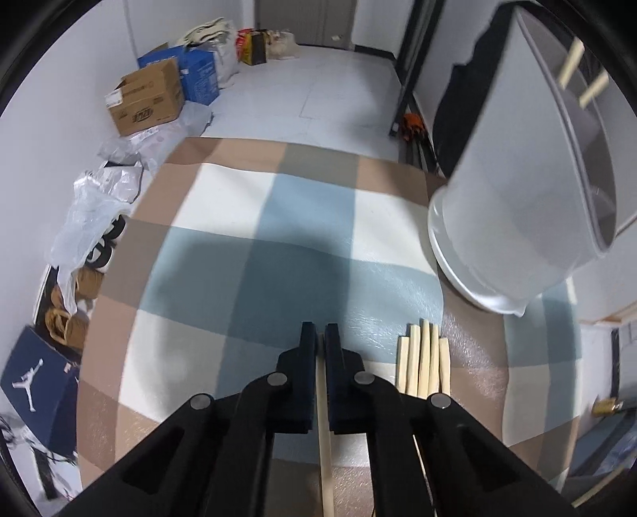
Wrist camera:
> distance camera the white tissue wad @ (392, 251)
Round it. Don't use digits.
Not in frame
> How far away does the point at (311, 99) sit from the point where this was shot? Round it. Don't use digits.
Ninety-five centimetres
> Find the depth of the checked tablecloth @ (223, 255). Round it. Don't use digits.
Fourteen centimetres
> how far is it the point at (356, 183) to the point at (512, 339)
Round it. Don't use digits.
Seventeen centimetres
